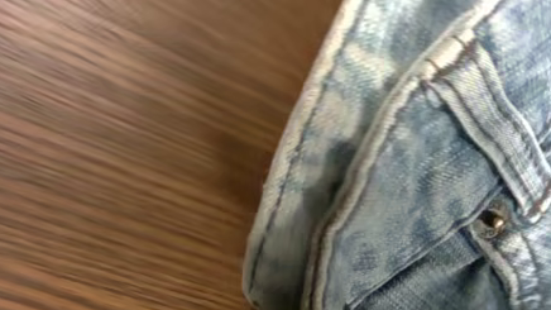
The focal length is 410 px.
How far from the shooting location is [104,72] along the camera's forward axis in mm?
91

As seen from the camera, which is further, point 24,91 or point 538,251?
point 538,251

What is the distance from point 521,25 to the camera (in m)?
0.100

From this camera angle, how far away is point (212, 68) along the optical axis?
0.094 m

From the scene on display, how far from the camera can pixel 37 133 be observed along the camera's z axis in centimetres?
9.2

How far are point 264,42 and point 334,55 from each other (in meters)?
0.016

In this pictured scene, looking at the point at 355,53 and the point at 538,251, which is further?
the point at 538,251

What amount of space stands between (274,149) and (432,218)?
4.6 cm

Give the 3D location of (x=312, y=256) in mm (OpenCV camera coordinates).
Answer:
(9, 24, 97)

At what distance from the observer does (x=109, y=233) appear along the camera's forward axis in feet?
0.320

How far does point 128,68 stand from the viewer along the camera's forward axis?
92 mm

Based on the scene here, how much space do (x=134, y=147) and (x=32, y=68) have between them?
25mm

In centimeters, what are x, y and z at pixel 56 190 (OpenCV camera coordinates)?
(-4.9, 0.8, 9.4)

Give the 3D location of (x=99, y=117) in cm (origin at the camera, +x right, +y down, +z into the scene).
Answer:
(-3.8, -0.8, 9.3)

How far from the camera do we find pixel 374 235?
0.102 m

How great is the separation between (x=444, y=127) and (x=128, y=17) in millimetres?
78

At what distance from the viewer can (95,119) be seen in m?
0.093

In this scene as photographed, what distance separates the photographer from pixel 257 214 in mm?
102

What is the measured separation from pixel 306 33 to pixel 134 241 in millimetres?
63

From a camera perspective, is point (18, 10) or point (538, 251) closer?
point (18, 10)
